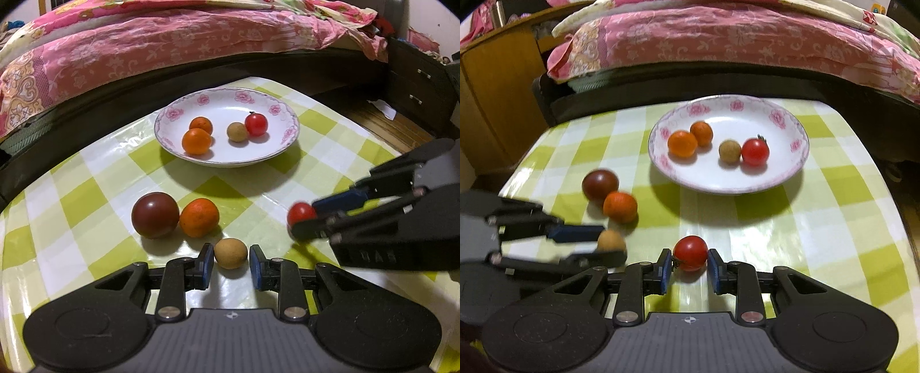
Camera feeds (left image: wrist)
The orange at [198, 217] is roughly 34mm across.
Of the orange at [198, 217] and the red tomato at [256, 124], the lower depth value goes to the orange.
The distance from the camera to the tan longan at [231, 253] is 149mm.
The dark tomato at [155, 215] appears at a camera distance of 162mm.
